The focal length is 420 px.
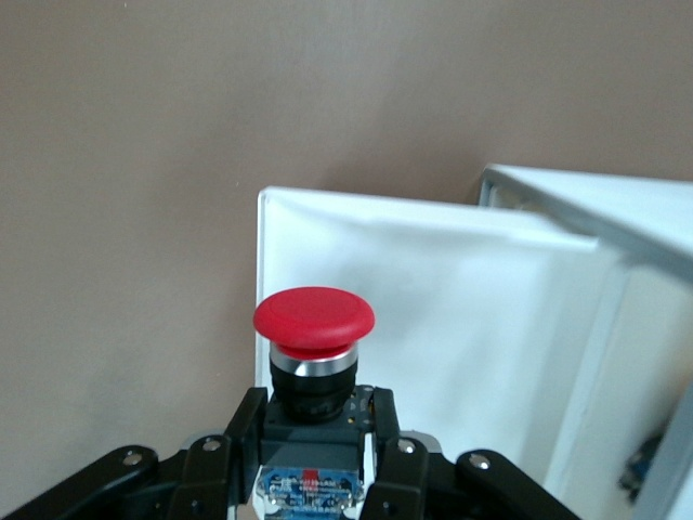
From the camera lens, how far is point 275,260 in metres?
0.264

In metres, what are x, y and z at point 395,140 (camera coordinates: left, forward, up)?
(-0.041, 0.372, 0.108)

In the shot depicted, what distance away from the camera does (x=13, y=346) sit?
0.454 metres

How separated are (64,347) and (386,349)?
1.225ft

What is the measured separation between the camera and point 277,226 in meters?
0.255

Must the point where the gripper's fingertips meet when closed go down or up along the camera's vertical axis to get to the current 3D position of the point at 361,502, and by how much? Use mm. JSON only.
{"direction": "down", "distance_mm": 19}

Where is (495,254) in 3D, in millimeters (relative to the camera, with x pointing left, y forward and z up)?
(-91, 261, 5)

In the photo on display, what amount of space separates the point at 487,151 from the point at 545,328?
0.545ft

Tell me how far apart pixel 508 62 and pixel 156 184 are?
0.329 metres

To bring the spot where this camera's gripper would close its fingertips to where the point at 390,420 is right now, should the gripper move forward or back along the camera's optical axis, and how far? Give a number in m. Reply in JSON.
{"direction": "back", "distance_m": 0.031}

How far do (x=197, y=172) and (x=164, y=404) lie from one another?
27.3 centimetres

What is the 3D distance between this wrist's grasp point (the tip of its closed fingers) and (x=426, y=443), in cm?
5.2

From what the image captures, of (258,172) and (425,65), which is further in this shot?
(258,172)

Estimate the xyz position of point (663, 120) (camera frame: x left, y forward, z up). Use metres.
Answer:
(-0.274, 0.362, 0.123)

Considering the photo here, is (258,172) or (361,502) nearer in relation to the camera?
(361,502)

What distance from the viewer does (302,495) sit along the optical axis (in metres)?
0.138

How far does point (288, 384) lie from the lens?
136 millimetres

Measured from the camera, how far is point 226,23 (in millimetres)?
341

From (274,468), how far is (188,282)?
0.322m

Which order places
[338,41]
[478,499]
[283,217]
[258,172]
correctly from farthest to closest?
[258,172]
[338,41]
[283,217]
[478,499]

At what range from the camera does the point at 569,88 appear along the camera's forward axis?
35.4 cm

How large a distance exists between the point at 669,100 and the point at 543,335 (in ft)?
0.794

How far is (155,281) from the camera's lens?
42.3cm

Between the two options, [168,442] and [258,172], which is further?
[168,442]

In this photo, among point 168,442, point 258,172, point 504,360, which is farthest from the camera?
point 168,442

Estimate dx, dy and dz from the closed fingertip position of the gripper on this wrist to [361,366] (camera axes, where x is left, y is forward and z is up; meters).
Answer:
(-0.019, 0.138, -0.016)

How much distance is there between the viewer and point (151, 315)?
43.7cm
